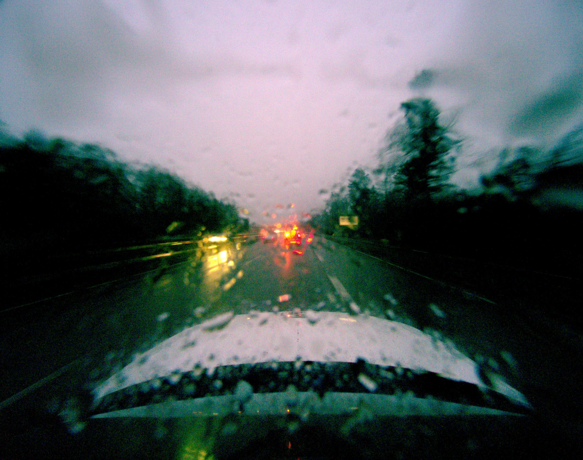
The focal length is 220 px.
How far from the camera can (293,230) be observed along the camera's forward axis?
762 inches

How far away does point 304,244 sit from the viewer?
1927cm

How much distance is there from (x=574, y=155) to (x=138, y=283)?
19945mm

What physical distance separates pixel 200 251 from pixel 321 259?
32.1 ft

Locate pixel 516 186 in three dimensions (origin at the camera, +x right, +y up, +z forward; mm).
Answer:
(13286, 2502, 13097)

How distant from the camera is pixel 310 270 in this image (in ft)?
26.6

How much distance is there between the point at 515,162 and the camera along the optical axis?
44.4ft

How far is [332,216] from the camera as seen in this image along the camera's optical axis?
4330 centimetres

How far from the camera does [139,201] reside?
31.4 metres

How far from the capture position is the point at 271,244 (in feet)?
92.6

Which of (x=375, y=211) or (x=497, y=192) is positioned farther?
(x=375, y=211)

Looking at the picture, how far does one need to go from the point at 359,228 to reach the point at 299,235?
26183 millimetres

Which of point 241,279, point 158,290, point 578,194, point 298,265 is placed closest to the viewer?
point 158,290

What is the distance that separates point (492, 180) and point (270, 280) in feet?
52.9

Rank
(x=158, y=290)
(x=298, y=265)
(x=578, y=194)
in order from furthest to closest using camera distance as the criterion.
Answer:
(x=578, y=194)
(x=298, y=265)
(x=158, y=290)

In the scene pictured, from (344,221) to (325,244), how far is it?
5.81 meters

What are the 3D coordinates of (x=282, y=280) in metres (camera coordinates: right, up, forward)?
(-0.39, -1.58, 6.72)

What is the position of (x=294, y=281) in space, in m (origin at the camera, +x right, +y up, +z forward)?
(-0.02, -1.57, 6.62)

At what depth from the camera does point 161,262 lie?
10.9 m

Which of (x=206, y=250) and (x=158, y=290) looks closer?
(x=158, y=290)

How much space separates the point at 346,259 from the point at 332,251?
10.3 ft

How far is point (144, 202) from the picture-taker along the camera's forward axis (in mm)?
31755

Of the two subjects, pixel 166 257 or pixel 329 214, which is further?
pixel 329 214
